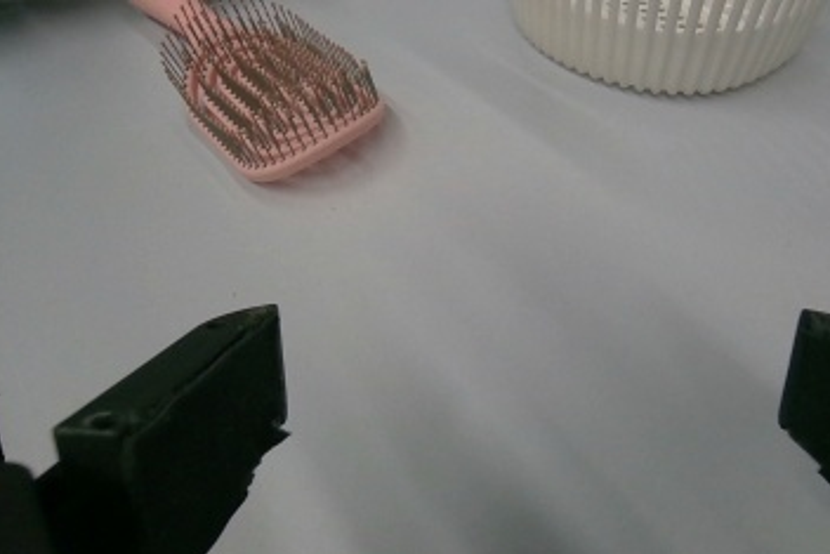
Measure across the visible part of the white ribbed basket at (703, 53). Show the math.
True size ≈ 11.5 cm
Opposite edges: (538, 47), (798, 47)
Apparent size = 798 - 538 = 260 px
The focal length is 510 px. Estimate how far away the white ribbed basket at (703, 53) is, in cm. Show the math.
Depth = focal length × true size / apparent size = 510 × 11.5 / 260 = 22.6 cm
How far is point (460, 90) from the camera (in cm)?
24.9
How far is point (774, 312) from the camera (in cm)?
16.7
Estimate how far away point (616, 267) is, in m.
0.182
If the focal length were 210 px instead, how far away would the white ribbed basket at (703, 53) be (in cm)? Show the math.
Depth = focal length × true size / apparent size = 210 × 11.5 / 260 = 9.3 cm
